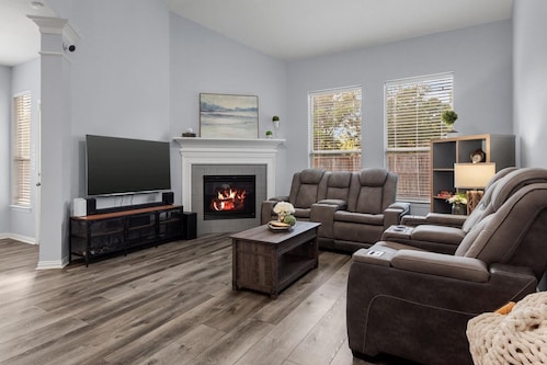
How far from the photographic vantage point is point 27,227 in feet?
16.3

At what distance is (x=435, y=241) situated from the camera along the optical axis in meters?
2.78

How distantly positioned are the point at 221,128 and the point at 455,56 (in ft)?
12.4

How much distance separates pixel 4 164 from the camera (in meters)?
5.18

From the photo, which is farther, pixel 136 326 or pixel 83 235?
pixel 83 235

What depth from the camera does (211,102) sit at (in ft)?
18.5

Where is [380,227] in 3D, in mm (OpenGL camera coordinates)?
(1326, -550, -4362)

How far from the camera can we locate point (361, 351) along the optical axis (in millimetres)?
2100

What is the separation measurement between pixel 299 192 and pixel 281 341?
3390 millimetres

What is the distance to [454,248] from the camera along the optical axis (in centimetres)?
271

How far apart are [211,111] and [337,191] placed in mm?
2443

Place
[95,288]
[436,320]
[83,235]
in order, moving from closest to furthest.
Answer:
[436,320] → [95,288] → [83,235]

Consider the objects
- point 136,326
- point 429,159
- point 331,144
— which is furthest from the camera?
point 331,144

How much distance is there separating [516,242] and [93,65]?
4.39 meters

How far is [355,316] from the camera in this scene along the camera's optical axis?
2102 mm

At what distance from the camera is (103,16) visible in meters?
4.05

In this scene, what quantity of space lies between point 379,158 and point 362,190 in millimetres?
1003

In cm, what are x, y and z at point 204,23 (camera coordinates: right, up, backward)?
(-113, 260, -537)

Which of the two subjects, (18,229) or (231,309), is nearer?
(231,309)

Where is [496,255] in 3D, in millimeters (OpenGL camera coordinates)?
(1132, -370, -1833)

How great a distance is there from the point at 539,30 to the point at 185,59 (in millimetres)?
4486

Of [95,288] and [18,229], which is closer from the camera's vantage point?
[95,288]

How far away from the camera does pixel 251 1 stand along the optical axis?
455cm
